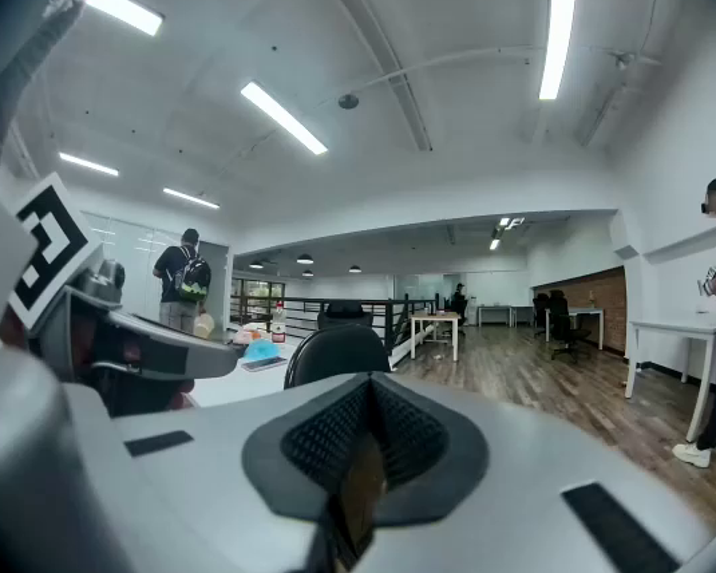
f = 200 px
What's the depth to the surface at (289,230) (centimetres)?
439.6
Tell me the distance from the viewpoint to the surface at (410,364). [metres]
3.080
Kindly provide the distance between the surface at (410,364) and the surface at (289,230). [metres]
3.705
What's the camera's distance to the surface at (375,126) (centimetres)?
256.9
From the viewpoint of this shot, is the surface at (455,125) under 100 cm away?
nope
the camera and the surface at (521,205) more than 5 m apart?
nope
